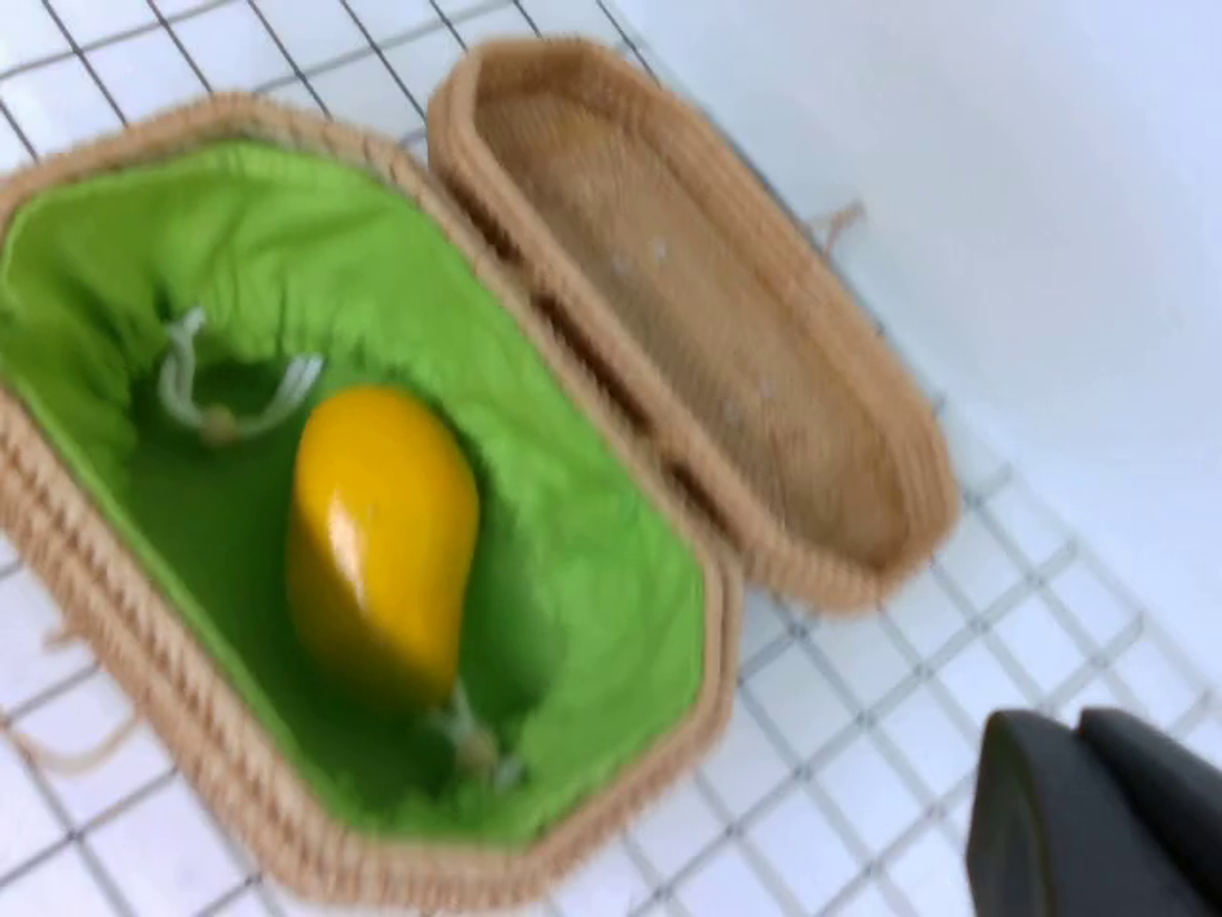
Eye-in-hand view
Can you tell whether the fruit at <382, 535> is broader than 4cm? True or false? true
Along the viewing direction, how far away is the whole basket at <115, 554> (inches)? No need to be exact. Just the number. 12
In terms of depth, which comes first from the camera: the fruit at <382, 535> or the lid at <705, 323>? fruit
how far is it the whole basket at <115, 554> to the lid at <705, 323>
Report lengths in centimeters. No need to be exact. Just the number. 31
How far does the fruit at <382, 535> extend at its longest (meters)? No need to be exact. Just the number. 0.10
